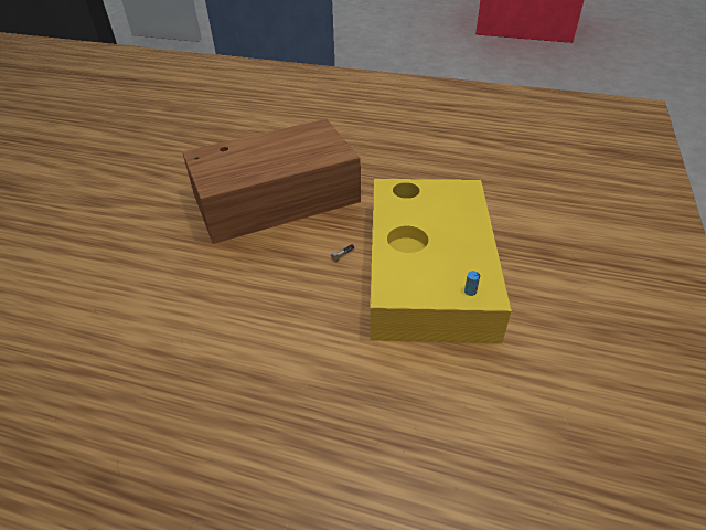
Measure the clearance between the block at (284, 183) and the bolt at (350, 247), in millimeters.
~59 millimetres

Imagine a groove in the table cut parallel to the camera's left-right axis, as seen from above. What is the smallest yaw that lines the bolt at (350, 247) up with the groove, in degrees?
~41°

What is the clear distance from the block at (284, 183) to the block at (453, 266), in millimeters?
~18 millimetres

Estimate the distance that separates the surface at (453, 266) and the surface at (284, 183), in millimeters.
~172 millimetres

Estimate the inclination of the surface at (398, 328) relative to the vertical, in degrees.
~0°

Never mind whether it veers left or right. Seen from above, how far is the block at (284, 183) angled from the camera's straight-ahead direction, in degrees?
~67°

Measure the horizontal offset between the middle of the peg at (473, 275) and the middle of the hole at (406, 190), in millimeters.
~131 millimetres

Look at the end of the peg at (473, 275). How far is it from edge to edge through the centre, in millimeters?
~9 millimetres

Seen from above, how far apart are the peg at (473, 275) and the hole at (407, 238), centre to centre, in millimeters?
~71 millimetres

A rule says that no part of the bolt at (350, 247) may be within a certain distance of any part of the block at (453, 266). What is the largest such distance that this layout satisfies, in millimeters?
~16 millimetres

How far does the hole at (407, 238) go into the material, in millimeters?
~13 millimetres

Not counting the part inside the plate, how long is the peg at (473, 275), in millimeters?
~16 millimetres

